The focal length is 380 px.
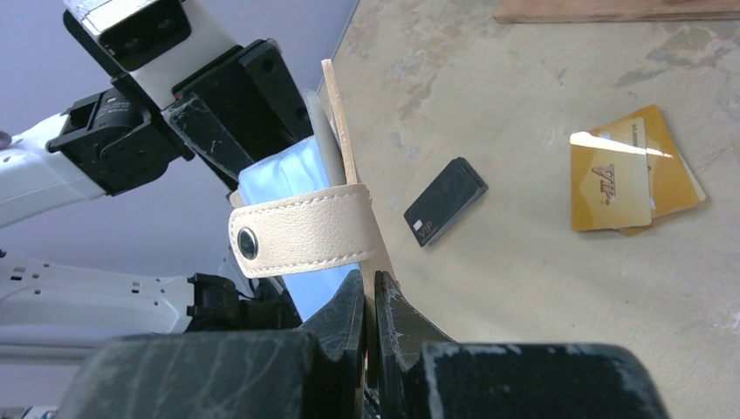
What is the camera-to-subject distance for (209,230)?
2.562ft

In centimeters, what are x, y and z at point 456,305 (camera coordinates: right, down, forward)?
(7.8, 9.0, 37.3)

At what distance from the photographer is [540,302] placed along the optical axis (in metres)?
0.313

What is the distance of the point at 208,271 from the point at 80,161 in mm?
566

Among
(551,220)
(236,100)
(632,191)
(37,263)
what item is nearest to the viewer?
(236,100)

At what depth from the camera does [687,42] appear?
28.5cm

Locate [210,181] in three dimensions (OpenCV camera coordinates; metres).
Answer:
(-0.330, -0.067, 0.748)

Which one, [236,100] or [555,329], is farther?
[555,329]

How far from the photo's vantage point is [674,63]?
0.287 m

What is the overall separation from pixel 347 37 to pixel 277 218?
0.682m

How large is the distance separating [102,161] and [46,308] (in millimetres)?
216

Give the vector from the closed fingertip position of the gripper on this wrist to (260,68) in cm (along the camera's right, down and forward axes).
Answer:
(-6.4, -10.9, 6.5)

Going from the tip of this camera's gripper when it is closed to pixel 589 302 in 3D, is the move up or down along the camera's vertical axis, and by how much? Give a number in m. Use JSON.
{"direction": "down", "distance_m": 0.041}

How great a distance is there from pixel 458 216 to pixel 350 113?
0.310 meters

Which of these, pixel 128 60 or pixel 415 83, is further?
pixel 415 83

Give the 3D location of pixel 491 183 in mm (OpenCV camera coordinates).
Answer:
(115, -31, 381)

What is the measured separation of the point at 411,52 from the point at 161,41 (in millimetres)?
410

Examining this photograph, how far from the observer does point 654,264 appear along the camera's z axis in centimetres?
26.2

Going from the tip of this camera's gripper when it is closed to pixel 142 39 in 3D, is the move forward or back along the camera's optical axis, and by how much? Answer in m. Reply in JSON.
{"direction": "forward", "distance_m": 0.036}

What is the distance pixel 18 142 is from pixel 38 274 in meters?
0.174

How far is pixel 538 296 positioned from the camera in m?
0.315

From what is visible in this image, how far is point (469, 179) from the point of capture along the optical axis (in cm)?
39.0

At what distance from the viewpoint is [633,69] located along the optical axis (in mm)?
309

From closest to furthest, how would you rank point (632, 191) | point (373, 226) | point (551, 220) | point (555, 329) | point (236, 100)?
1. point (373, 226)
2. point (236, 100)
3. point (632, 191)
4. point (555, 329)
5. point (551, 220)

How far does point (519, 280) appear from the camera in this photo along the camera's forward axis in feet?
1.087

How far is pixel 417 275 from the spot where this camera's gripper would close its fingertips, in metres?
0.279

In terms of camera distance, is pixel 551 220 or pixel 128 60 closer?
pixel 128 60
